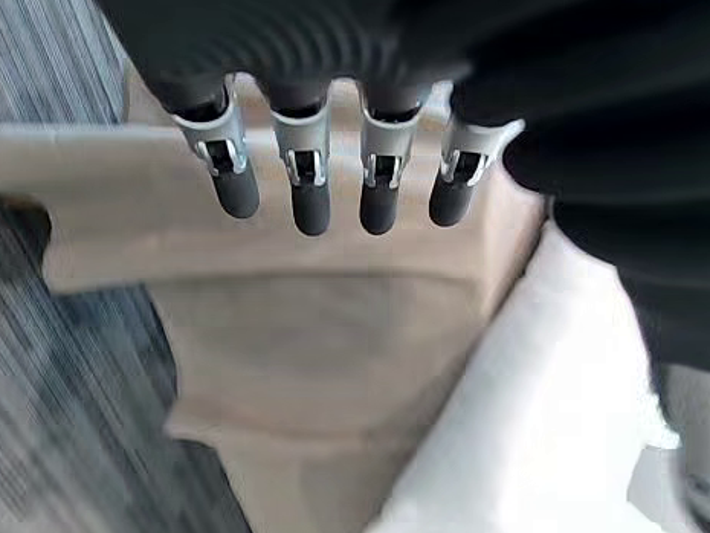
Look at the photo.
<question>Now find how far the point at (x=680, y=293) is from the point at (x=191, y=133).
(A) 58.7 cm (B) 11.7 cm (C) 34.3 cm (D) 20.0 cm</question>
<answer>B</answer>
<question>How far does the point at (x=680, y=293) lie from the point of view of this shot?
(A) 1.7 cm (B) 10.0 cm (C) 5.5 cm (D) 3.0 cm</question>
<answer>B</answer>
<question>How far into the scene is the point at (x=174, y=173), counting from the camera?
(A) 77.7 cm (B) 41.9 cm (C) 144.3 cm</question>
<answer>B</answer>
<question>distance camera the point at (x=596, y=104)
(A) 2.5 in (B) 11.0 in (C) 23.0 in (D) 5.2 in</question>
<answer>A</answer>
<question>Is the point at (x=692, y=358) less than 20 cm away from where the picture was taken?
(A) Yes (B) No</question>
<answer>A</answer>
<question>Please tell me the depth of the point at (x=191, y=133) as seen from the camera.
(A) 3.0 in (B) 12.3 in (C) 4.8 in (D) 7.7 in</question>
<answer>C</answer>
